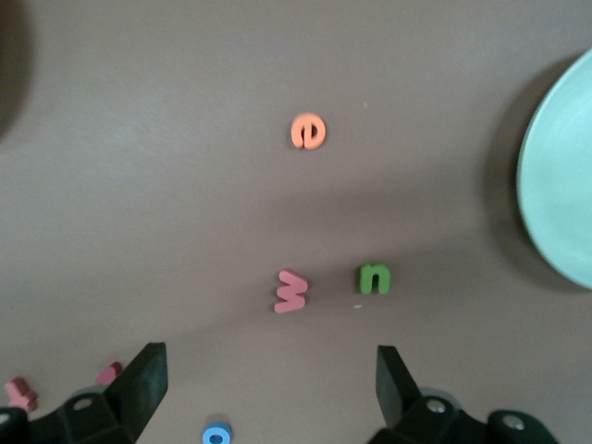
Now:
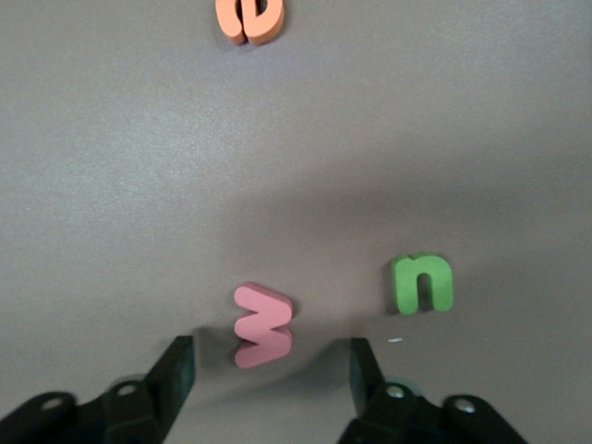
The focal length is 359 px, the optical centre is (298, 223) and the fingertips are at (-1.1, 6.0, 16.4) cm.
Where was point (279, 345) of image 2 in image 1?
[299, 302]
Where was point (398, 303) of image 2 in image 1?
[361, 288]
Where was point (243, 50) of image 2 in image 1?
[301, 151]
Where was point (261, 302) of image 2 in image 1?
[292, 280]
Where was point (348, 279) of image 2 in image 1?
[337, 272]
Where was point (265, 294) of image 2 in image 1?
[294, 276]
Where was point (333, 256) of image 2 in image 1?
[332, 260]
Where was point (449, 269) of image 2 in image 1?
[389, 273]
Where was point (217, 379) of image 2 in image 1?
[262, 317]
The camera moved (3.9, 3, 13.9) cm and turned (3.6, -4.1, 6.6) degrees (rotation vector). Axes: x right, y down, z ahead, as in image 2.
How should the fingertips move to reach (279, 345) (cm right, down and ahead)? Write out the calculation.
In image 1: (299, 302)
Lens distortion: small
Without the rotation = (299, 302) rotated by (-3.6, 4.1, -6.6) degrees = (335, 324)
Disparity in x = 335 - 279 = 56 px
Pixels from centre = 335 - 298 = 37 px
Depth = (focal length * move right - pixels from centre * move ahead) / disparity = (359 * 3.9 - 37 * 13.9) / 56 = (1400.1 - 514.3) / 56 = 885.8 / 56 = 15.8 cm
Right of the camera = (x - centre x) * depth / focal length = (279 - 298) * 15.8 / 359 = -0.8 cm
Down from the camera = (y - centre y) * depth / focal length = (345 - 223) * 15.8 / 359 = 5.4 cm
From the fingertips = (right, down, depth) - fingertips = (-0.8, 5.4, 15.8) - (-1.1, 6.0, 16.4) = (0.3, -0.6, -0.6) cm
Between the fingers? yes
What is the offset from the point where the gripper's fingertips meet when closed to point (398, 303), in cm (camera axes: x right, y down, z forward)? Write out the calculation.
In image 1: (361, 288)
Lens distortion: small
Without the rotation = (361, 288) rotated by (-3.6, 4.1, -6.6) degrees = (397, 303)
Disparity in x = 397 - 398 = -1 px, too small to triangulate
Depth by eye ~ 14.7 cm
Right of the camera = (x - centre x) * depth / focal length = (398 - 298) * 14.7 / 359 = 4.1 cm
Down from the camera = (y - centre y) * depth / focal length = (303 - 223) * 14.7 / 359 = 3.3 cm
From the fingertips = (right, down, depth) - fingertips = (4.1, 3.3, 14.7) - (-1.1, 6.0, 16.4) = (5.2, -2.7, -1.7) cm
Between the fingers? no
